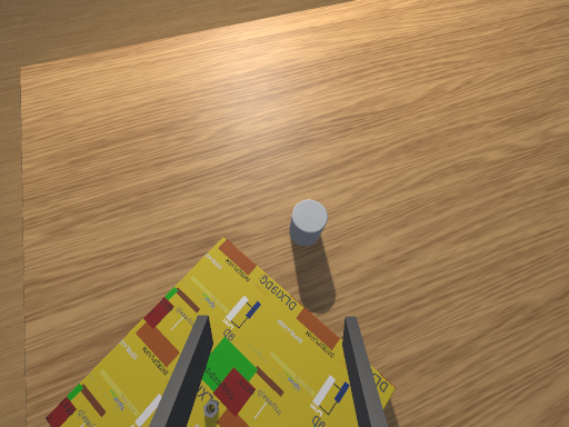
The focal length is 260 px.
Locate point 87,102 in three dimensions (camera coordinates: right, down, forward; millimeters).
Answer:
(-252, -141, 332)

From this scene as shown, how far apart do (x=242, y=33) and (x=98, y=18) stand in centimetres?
152.4

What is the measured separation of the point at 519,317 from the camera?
0.834 feet

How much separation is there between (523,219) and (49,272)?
0.504m

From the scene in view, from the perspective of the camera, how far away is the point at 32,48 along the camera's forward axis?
1.259 m

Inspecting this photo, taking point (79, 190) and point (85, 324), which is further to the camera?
point (79, 190)

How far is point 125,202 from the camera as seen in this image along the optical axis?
0.929 ft

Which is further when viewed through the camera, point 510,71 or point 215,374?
point 510,71

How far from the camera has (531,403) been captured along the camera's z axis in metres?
0.228

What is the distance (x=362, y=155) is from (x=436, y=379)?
239 mm

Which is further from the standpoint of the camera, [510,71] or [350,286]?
[510,71]

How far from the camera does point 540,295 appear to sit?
26.3 cm

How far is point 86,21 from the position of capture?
1.346 metres

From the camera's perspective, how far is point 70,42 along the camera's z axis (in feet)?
4.212

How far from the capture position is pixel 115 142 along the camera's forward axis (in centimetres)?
31.1

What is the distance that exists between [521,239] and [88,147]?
50.4 centimetres

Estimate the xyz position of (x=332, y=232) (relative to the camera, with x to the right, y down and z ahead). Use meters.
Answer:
(0.052, 0.021, 0.279)
